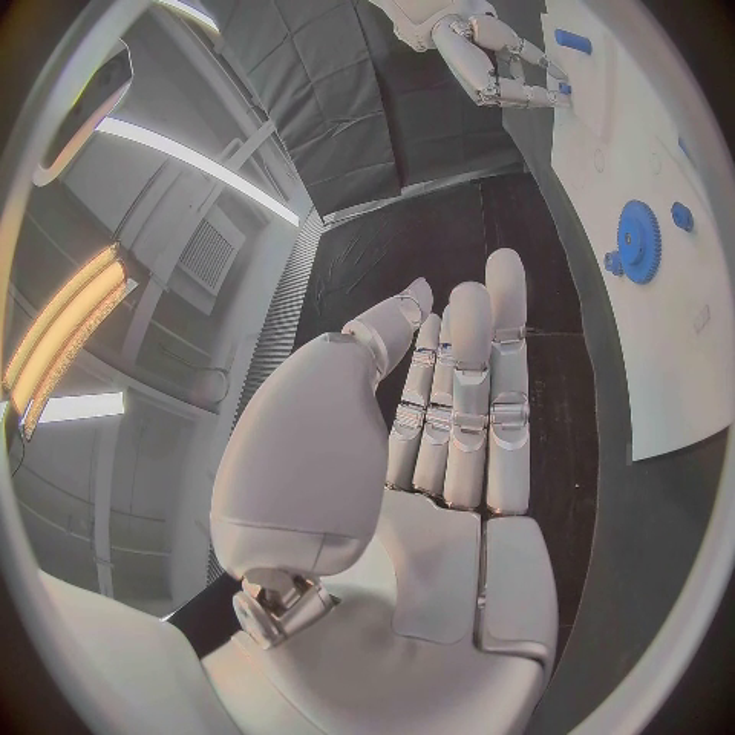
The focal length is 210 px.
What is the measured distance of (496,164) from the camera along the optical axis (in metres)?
0.80

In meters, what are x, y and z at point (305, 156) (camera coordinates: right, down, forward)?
(-0.387, -1.012, 0.965)

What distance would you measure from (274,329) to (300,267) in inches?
15.83

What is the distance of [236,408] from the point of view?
1.24 m

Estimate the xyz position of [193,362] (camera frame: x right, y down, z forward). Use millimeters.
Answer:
(-1486, -47, 1385)

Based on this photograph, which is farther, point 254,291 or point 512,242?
point 254,291

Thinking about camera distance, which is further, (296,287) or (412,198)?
(296,287)

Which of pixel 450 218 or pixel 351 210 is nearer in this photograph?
pixel 450 218

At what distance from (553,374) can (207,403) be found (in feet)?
6.91

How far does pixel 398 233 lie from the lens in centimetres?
101.0

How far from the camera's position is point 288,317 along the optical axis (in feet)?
3.99

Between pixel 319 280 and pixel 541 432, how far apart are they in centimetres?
122.6

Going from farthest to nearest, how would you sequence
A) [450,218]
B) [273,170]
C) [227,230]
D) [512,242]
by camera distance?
[273,170]
[227,230]
[450,218]
[512,242]

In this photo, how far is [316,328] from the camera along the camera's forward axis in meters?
1.05

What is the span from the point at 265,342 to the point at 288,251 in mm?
688

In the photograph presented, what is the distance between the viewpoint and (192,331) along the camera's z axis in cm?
135.7

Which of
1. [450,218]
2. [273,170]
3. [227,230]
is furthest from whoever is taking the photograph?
[273,170]

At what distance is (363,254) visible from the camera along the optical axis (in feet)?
3.53

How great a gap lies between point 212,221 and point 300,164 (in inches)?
40.97

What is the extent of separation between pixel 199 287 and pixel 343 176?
1370 millimetres

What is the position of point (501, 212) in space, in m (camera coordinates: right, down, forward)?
(0.615, -0.592, 0.764)

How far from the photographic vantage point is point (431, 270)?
2.792ft

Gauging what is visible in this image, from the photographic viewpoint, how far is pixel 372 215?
3.836 feet
